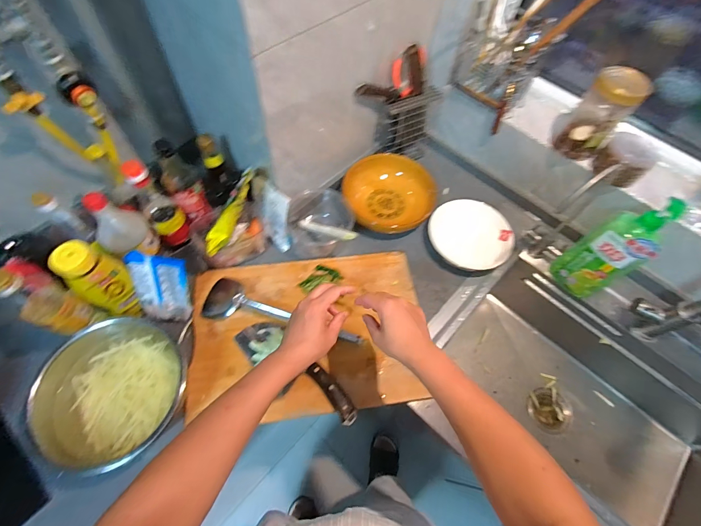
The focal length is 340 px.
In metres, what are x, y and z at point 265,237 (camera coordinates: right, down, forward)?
(-0.197, -0.059, 0.787)

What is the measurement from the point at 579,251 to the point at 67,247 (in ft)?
3.203

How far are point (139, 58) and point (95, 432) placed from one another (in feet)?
2.377

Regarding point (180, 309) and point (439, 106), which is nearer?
point (180, 309)

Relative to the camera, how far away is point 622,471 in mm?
820

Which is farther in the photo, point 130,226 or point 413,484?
point 413,484

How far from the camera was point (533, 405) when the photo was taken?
0.891m

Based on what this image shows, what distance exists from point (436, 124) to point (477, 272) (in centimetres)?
42.3

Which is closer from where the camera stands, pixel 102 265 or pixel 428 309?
pixel 102 265

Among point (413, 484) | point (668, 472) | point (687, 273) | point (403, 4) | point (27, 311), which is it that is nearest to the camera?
point (27, 311)

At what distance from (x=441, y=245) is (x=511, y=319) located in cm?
36.2

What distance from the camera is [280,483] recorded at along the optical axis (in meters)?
1.230

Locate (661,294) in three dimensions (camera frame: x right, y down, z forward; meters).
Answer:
(0.711, 0.071, 0.776)

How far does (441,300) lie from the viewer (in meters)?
0.781

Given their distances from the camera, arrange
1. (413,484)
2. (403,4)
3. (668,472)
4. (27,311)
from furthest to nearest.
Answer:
(413,484) → (668,472) → (403,4) → (27,311)

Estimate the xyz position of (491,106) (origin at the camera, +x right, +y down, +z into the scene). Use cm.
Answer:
(33.3, -37.1, 80.2)

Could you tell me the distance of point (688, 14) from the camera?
3.978ft

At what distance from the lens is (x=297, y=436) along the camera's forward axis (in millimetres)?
1304

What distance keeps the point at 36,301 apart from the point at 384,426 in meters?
1.147

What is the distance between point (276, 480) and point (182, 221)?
3.324 feet

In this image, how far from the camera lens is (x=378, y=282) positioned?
760mm

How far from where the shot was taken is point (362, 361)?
0.682 meters

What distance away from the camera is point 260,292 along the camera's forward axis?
73.4cm
